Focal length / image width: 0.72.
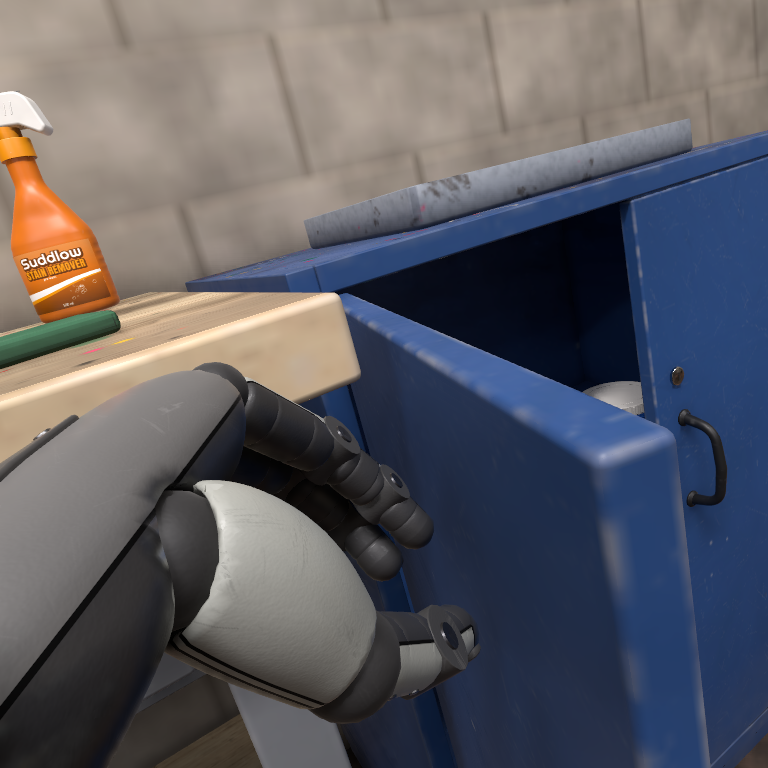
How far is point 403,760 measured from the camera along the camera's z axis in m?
0.658

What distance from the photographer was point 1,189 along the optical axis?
689mm

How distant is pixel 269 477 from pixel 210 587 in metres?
0.073

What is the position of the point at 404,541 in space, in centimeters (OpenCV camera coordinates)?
(0.6, 4.3, 15.5)

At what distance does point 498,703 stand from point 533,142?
1032 mm

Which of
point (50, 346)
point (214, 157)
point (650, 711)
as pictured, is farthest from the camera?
point (214, 157)

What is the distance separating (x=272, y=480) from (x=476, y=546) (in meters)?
0.094

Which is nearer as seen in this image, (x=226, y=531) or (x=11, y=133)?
(x=226, y=531)

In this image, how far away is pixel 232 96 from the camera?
799 mm

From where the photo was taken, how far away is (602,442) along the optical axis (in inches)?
4.16

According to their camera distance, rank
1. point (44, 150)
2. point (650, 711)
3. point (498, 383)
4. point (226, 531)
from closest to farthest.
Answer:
point (226, 531), point (650, 711), point (498, 383), point (44, 150)

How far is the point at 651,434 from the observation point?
4.12 inches

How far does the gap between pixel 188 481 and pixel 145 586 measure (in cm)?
2.0

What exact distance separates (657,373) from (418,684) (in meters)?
0.606

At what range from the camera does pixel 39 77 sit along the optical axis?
691 millimetres

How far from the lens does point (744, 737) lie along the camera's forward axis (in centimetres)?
84.7

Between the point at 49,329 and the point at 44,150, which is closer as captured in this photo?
the point at 49,329

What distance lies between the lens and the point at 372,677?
8.9 cm

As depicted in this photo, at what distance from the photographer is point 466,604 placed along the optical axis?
26.0cm

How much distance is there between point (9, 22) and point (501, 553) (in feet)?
2.768

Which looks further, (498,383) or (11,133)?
(11,133)

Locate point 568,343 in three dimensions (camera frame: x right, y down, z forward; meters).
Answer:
(0.385, -0.084, 1.169)

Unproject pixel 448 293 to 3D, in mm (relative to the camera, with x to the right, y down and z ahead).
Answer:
(116, -163, 1011)
